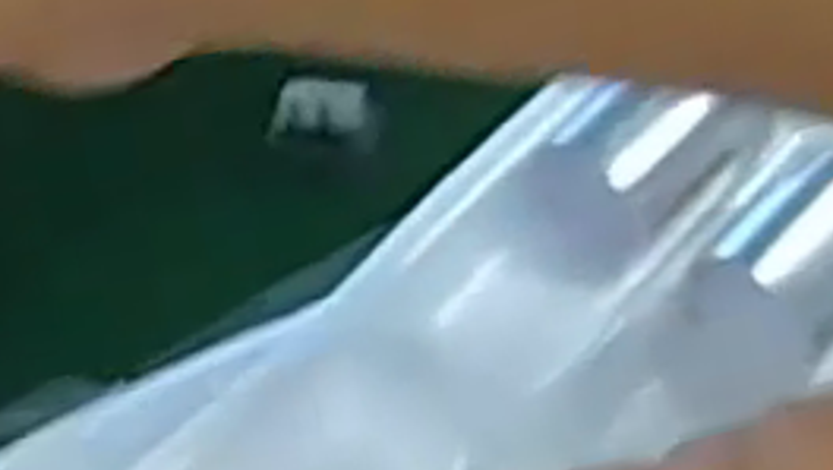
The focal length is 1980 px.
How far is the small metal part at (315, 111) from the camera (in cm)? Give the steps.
Edge pixels: (273, 107), (373, 114)
Physical span ≈ 2.6 cm
Span in the image = √((373 − 273)² + (114 − 107)²) = 100 px
Distance from the camera = focal length × physical span ÷ span in the image = 1980 × 2.6 ÷ 100 = 51.5 cm
